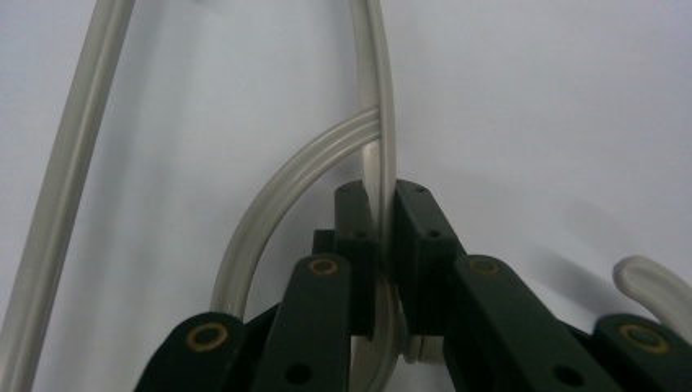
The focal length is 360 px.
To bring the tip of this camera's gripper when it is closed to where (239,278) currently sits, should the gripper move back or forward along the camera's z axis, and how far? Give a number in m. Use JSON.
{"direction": "back", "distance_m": 0.018}

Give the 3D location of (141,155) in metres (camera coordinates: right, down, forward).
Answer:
(-0.073, -0.014, 0.125)

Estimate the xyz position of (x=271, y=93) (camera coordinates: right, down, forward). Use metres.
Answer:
(-0.026, -0.036, 0.125)

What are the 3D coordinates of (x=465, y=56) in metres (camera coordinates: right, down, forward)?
(0.042, -0.049, 0.123)

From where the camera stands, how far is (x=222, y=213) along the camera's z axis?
0.122 m

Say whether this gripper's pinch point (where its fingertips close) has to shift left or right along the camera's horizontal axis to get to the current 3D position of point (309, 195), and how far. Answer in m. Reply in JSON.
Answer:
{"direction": "left", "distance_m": 0.019}

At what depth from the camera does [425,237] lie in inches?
2.83

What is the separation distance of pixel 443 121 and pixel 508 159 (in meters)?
0.025

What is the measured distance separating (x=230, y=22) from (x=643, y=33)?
5.70 inches

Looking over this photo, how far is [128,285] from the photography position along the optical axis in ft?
0.390

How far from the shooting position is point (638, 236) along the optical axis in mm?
114

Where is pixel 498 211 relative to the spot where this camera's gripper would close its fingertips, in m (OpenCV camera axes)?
(0.042, -0.001, 0.005)

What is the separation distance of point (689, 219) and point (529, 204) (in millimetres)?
51

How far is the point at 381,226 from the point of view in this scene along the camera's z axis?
0.302ft

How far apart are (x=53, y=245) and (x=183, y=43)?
0.080 meters

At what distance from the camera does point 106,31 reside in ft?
0.354

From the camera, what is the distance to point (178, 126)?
12.6 centimetres

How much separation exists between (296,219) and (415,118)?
0.055 metres

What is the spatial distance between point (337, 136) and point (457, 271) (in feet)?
0.148

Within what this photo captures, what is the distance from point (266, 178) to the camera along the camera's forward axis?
12.2cm

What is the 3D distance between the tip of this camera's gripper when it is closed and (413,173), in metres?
0.021

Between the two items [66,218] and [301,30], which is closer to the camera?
[66,218]

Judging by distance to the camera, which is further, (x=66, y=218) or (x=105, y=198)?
(x=105, y=198)

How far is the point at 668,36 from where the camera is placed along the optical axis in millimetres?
121
